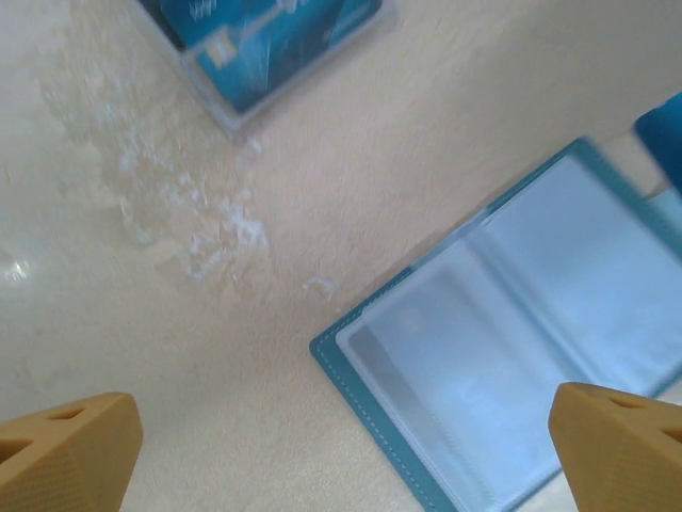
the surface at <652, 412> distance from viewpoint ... 0.075 metres
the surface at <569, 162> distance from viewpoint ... 0.186 metres
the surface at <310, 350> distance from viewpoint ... 0.184 metres
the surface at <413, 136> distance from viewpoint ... 0.200 metres
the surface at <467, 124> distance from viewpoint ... 0.199 metres
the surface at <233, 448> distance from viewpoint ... 0.181 metres
